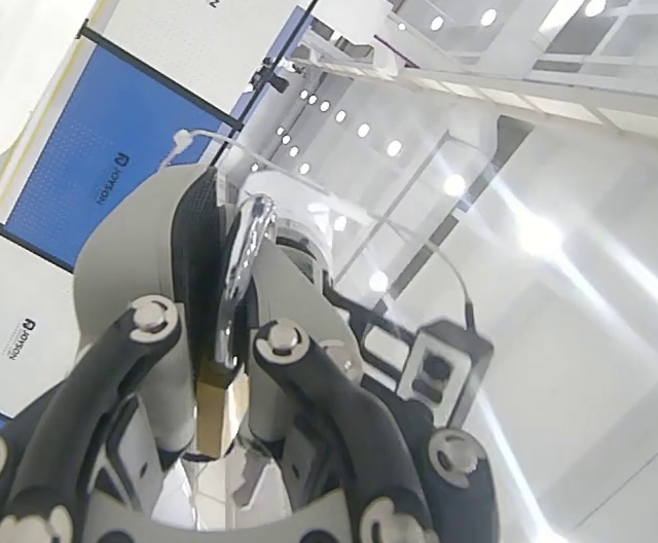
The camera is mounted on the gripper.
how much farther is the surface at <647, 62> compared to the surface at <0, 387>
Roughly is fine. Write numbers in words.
three hundred thirty-two centimetres
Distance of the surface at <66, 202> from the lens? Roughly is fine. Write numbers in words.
three hundred thirty-two centimetres
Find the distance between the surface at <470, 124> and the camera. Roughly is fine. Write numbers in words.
nine hundred sixty-four centimetres
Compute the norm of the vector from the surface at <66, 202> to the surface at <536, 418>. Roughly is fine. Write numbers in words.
seven hundred forty-six centimetres
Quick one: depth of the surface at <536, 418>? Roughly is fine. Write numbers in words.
eight hundred twenty-three centimetres
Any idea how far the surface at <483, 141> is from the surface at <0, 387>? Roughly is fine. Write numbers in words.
eight hundred seventy-seven centimetres
